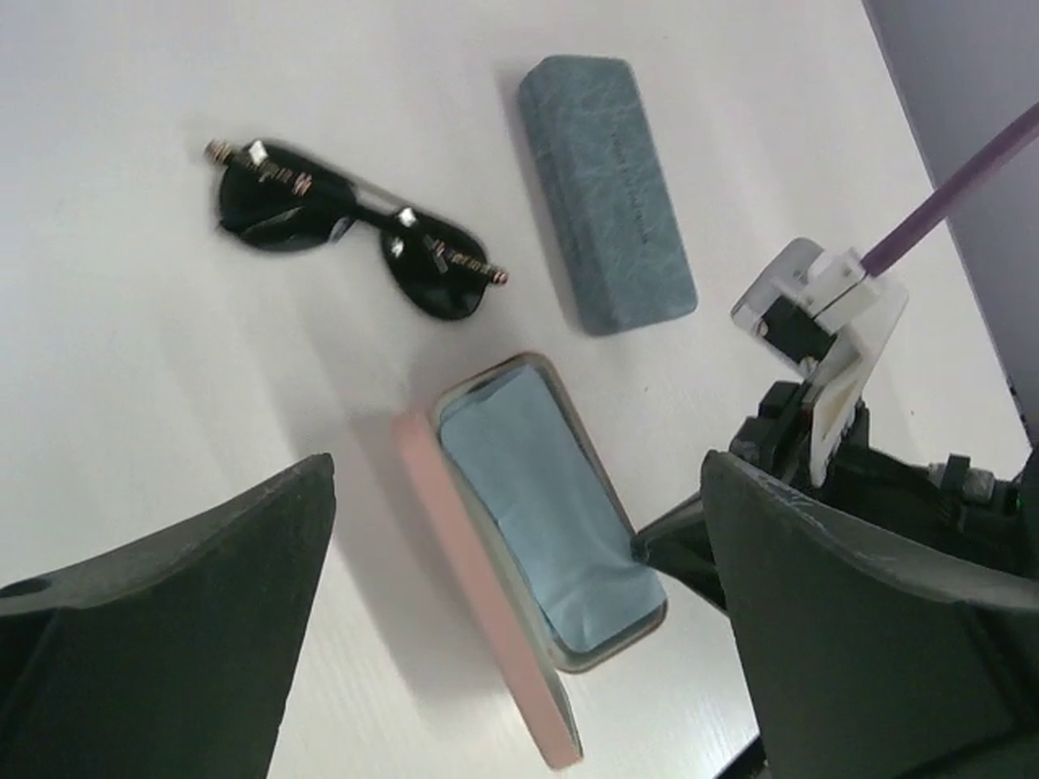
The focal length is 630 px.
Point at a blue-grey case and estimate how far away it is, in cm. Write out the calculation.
Location: (601, 174)
Edges: (566, 56), (644, 324)
Size in the image = sqrt((644 - 566)^2 + (324 - 56)^2) = 279 px
Physical size: about 15.8 cm
Depth = focal length * physical size / size in the image = 630 * 15.8 / 279 = 35.7 cm
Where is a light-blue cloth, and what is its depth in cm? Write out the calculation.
Location: (507, 434)
Edges: (479, 390), (622, 630)
Size in the image = sqrt((622 - 479)^2 + (630 - 390)^2) = 279 px
Physical size: about 14.3 cm
Depth = focal length * physical size / size in the image = 630 * 14.3 / 279 = 32.3 cm
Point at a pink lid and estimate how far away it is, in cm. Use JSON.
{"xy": [528, 672], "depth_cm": 23.8}
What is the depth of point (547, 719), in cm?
24.0
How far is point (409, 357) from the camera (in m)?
0.32
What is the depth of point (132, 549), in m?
0.09
